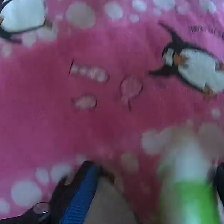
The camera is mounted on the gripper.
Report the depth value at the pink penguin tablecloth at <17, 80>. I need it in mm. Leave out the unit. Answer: 133
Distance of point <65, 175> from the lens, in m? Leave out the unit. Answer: 0.122
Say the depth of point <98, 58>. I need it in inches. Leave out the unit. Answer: 5.4
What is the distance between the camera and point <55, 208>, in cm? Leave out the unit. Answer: 8.0
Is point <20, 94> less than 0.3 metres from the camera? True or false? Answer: true
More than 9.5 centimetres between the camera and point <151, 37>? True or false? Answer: true
